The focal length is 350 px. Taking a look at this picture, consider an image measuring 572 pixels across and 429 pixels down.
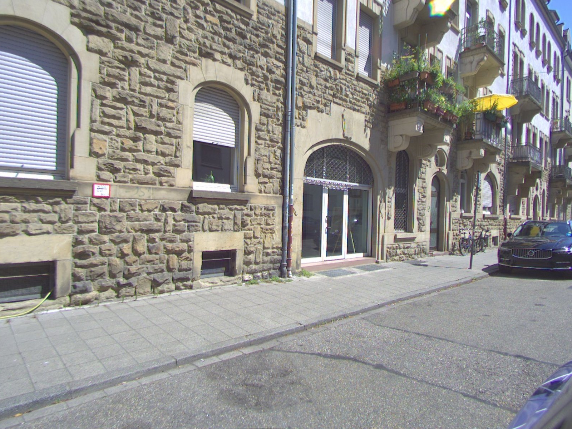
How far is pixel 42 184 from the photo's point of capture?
4652mm

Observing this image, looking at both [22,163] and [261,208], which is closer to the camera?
[22,163]

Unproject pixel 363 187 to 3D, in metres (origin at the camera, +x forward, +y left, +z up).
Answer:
(11.20, -2.40, 0.79)

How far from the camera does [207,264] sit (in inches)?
269

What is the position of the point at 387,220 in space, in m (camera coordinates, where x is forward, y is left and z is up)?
(11.36, -3.18, -0.16)

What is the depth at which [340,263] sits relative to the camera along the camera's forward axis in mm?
9769

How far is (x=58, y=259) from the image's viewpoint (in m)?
4.89

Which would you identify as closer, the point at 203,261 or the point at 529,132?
the point at 203,261

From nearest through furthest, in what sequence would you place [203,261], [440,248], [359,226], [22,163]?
[22,163]
[203,261]
[359,226]
[440,248]

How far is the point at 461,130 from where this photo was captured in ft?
50.0

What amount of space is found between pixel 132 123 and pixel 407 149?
32.1 ft

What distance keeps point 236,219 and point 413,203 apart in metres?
7.87

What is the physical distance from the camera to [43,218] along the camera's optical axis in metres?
4.75

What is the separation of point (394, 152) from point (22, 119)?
9920 millimetres

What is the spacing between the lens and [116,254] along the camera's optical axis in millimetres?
5453

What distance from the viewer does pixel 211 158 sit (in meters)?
10.0

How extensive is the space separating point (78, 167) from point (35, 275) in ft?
5.19

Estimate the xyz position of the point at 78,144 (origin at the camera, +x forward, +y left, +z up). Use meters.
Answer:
(5.06, 3.07, 1.00)

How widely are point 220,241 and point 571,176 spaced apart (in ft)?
102

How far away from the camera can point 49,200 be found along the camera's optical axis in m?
4.79

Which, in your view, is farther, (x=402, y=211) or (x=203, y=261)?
(x=402, y=211)

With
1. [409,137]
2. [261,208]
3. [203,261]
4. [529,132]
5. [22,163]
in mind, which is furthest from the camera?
[529,132]

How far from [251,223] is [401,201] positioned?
7083 mm
